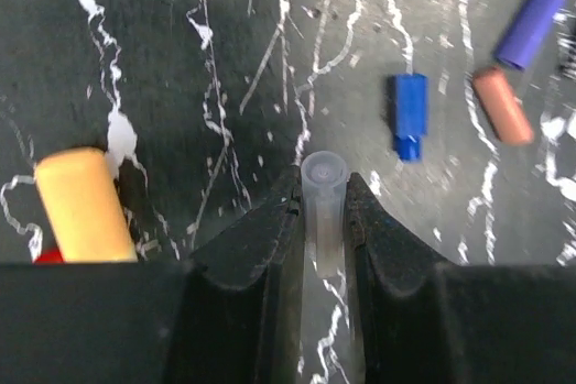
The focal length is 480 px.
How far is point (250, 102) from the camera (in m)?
0.182
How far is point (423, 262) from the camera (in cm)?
7.8
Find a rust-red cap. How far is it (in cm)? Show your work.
Pixel: (502, 106)
Endpoints: (484, 71), (521, 145)
Apparent size = √((521 − 484)² + (145 − 71)²) = 83 px
Physical size ≈ 3.3 cm
Depth = focal length × physical size ÷ apparent size = 480 × 3.3 ÷ 83 = 19.1 cm
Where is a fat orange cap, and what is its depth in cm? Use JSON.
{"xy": [83, 203], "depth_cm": 16.4}
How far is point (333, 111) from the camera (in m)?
0.186
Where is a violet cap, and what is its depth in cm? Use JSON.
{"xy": [529, 29], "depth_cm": 17.9}
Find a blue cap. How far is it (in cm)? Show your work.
Pixel: (410, 114)
Endpoints: (410, 74), (410, 161)
Apparent size = 161 − 74 = 87 px
Physical size ≈ 3.4 cm
Depth = focal length × physical size ÷ apparent size = 480 × 3.4 ÷ 87 = 18.8 cm
